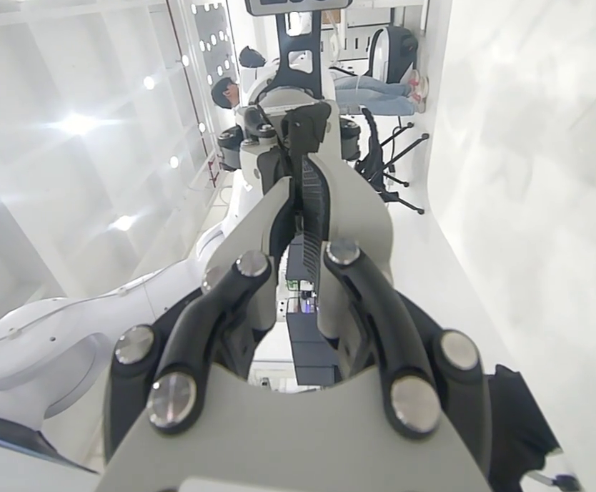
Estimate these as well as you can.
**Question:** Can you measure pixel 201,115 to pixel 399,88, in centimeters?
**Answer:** Around 535.4 centimeters

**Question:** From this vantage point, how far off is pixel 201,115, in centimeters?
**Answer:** Around 646.6 centimeters

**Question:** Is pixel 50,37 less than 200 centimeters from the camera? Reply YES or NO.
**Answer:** NO

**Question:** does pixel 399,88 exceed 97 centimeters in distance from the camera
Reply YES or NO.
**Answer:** YES

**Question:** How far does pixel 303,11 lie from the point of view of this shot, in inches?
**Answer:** Around 6.7 inches

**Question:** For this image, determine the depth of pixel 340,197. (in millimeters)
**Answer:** Around 98 millimeters

